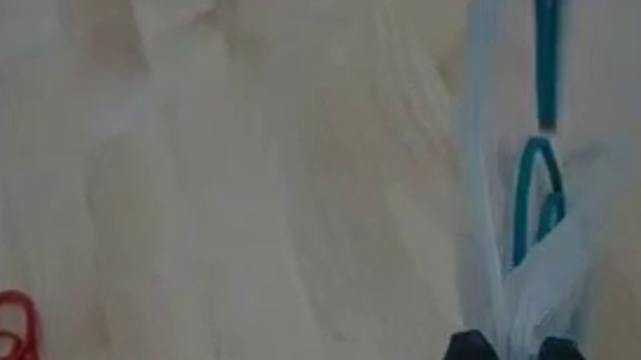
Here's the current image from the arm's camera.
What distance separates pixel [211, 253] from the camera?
329 mm.
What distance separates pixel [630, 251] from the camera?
261 mm.
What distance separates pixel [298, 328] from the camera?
295 mm.
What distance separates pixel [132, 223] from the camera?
354 mm.
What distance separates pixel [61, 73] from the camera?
427 mm.
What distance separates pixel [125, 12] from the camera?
435 mm.
